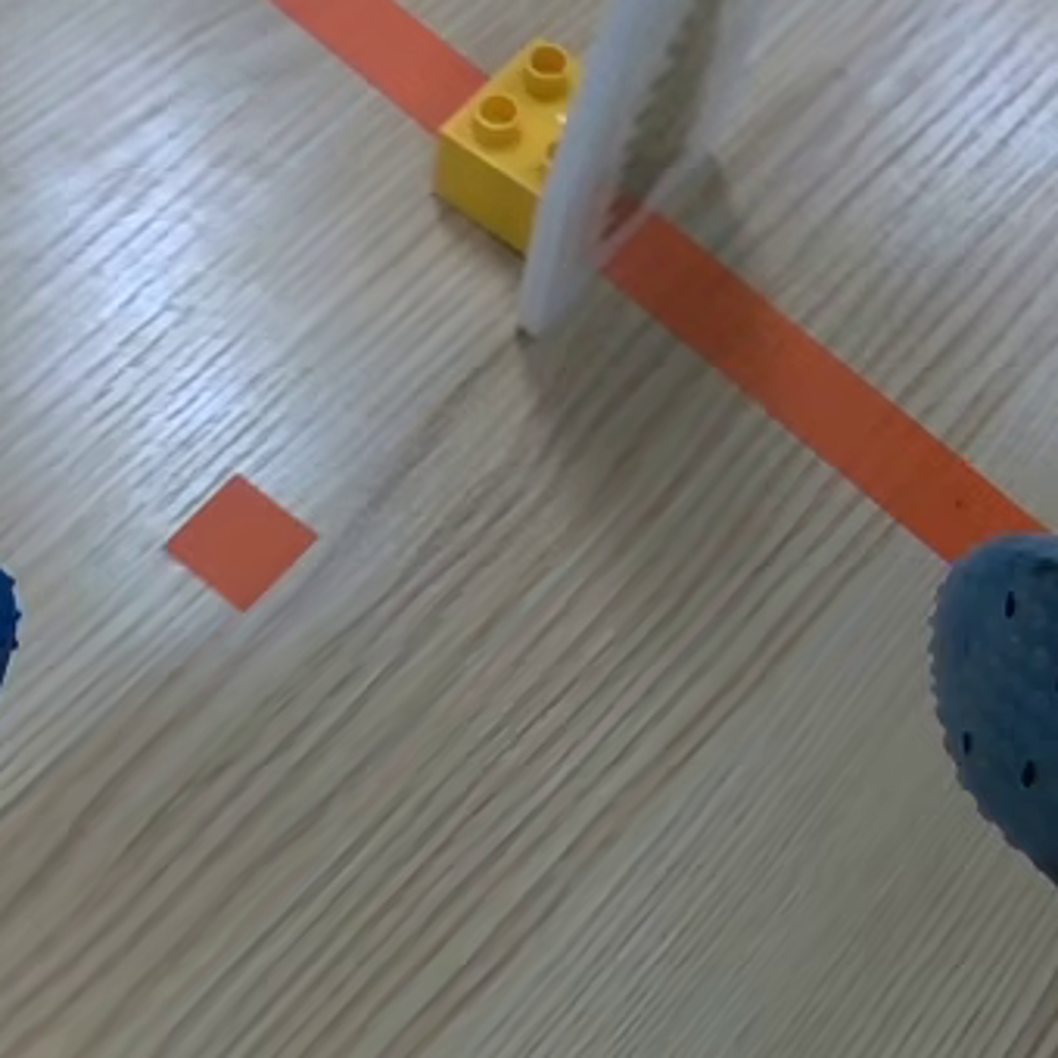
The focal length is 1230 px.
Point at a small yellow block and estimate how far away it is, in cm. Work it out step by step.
Location: (496, 150)
Edges: (473, 219), (529, 45)
Apparent span = √((529 - 473)² + (219 - 45)²) = 183 px
Physical span ≈ 3.5 cm
Distance from the camera = focal length · physical span / apparent span = 1230 · 3.5 / 183 = 23.5 cm
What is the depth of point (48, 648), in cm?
21.4
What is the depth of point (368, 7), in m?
0.264
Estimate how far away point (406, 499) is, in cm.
22.6
